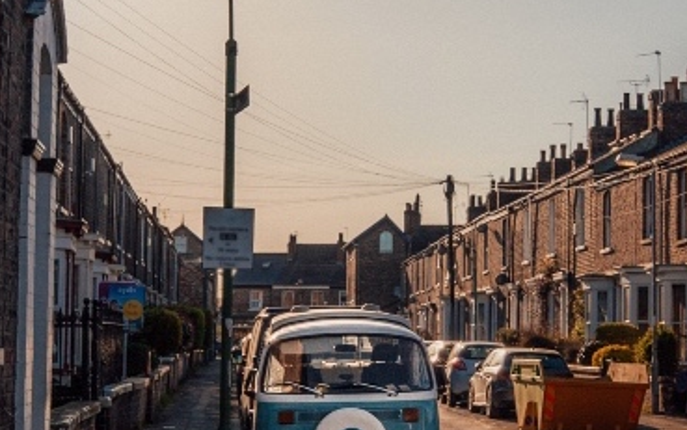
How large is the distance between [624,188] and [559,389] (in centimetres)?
1747

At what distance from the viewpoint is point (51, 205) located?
11784 millimetres

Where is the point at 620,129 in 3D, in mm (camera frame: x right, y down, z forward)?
(9257, -2857, 51498)

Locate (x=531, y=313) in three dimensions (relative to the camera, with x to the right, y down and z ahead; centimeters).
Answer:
(685, 360, 5638)

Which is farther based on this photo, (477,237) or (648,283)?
(477,237)

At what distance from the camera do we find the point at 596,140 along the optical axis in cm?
5476

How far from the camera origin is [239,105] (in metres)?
13.2

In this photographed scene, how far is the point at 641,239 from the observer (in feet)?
137

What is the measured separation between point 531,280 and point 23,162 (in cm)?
4616

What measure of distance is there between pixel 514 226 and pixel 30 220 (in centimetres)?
4997

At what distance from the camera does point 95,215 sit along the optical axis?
39556 mm

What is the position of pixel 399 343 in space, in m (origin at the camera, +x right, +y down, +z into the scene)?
(0.58, 1.33, 16.13)

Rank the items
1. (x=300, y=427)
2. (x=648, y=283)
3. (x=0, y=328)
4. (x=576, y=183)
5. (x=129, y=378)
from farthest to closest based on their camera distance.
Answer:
(x=576, y=183) → (x=648, y=283) → (x=129, y=378) → (x=300, y=427) → (x=0, y=328)

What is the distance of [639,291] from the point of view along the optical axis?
138 feet

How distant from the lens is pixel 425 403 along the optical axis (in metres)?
15.5

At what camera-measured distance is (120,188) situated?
49.6 meters

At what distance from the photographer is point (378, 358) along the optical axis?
15.9 m

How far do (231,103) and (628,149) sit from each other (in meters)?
35.0

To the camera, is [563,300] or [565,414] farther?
[563,300]

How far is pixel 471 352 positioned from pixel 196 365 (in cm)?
2992

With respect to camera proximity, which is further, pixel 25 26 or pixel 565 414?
pixel 565 414

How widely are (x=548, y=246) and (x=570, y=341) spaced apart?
8.26 metres

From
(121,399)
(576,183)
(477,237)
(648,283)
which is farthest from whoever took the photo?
(477,237)
